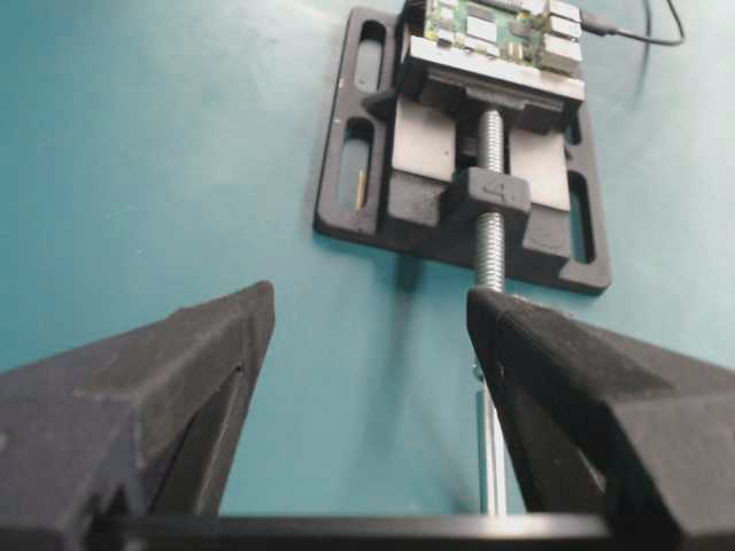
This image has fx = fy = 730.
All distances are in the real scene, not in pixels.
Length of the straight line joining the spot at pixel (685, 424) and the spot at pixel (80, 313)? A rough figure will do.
Somewhere around 282 millimetres.
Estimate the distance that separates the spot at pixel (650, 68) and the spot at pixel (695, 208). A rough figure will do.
137 millimetres or so.
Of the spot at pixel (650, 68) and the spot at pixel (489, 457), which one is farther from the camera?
The spot at pixel (650, 68) is further away.
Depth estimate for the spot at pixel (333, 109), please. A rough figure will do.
Roughly 426 millimetres.
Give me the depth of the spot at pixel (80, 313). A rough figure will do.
Close to 320 millimetres.
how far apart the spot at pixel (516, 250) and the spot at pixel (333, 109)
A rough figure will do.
That's roughly 136 millimetres.
